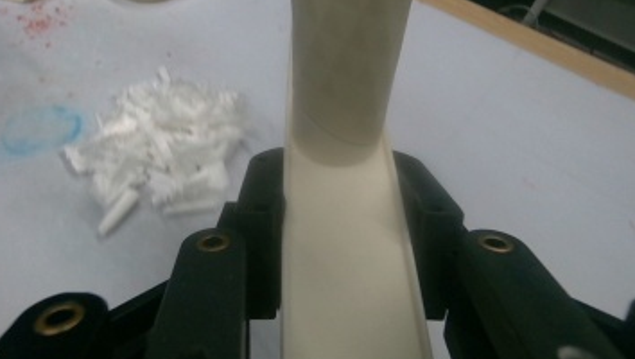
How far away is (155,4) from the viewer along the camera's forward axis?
365 mm

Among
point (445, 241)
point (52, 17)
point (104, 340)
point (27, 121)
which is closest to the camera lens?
point (104, 340)

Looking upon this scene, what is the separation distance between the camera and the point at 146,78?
30.1 centimetres

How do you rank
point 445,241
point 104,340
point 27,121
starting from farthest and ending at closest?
point 27,121 → point 445,241 → point 104,340

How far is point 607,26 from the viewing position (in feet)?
4.700

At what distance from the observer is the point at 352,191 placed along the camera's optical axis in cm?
9.2

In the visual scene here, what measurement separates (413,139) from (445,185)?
46mm

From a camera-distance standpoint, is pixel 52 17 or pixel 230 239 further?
pixel 52 17

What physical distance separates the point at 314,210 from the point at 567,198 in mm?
276

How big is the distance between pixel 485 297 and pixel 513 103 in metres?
0.340

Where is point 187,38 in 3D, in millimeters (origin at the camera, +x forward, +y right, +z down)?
(340, -116, -126)

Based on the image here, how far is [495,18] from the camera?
49.1 cm

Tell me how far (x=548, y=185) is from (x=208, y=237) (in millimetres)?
297

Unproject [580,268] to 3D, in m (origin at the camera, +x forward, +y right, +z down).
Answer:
(0.257, 0.168, 0.057)

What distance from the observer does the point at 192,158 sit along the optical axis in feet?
0.787

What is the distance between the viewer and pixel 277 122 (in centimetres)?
29.3

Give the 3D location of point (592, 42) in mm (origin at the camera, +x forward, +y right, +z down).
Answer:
(1492, 1036, -518)

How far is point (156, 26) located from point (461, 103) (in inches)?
11.12

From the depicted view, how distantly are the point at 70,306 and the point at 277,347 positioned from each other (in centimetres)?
15.3

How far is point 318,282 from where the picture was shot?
0.259ft

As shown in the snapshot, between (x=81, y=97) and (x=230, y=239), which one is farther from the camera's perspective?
(x=81, y=97)

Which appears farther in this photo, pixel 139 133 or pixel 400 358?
pixel 139 133

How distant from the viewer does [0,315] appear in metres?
0.184
